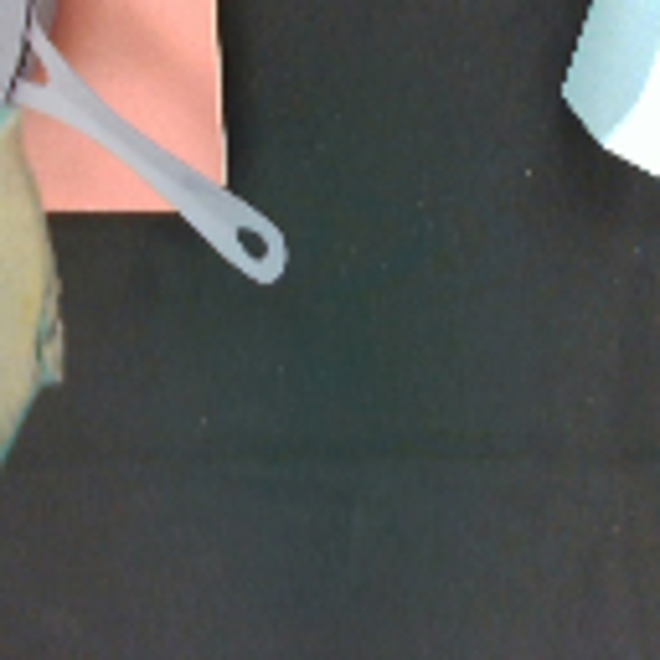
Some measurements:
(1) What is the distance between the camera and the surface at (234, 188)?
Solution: 30.3 centimeters
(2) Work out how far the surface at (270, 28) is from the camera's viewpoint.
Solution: 28.3 centimeters
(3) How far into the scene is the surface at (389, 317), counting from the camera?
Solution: 32.3 centimeters
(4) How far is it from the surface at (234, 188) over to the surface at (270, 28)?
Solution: 5.7 centimeters
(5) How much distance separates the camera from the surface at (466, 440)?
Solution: 34.1 centimeters
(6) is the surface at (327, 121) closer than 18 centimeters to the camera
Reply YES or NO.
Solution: NO
